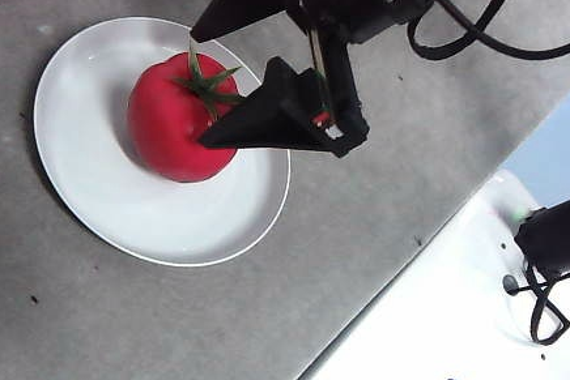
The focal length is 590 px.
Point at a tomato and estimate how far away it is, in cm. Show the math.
Position in the image: (170, 126)
Endpoints: (178, 182), (187, 51)
Apparent size = sqrt((187 - 178)**2 + (182 - 51)**2) = 131 px
True size ~ 8.3 cm
Distance from the camera = focal length * true size / apparent size = 590 * 8.3 / 131 = 37.4 cm
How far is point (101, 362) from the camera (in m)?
0.368
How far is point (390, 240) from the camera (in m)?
0.499
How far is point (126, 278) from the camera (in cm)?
38.9
